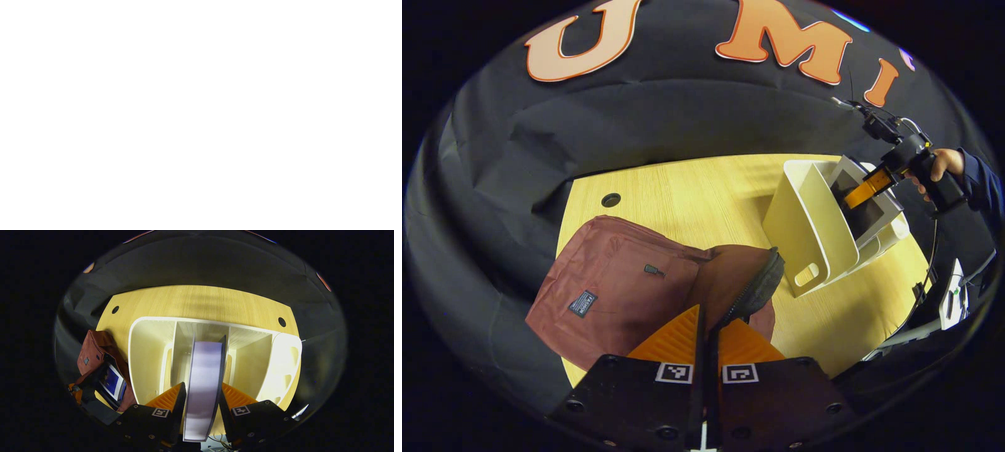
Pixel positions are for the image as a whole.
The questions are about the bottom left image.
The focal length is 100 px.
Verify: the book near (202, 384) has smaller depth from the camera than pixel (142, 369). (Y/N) Y
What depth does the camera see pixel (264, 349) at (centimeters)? Relative to the camera, pixel (264, 349) sits at a depth of 15.9 centimeters.
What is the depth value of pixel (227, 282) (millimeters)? The camera sees pixel (227, 282) at a depth of 311 millimeters.
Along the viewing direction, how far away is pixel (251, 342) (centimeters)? Seen from the camera, pixel (251, 342) lies at a depth of 20.1 centimeters.
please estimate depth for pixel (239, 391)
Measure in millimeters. Pixel (239, 391) has a depth from the camera of 102 millimeters.
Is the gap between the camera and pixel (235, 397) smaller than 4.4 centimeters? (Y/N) N
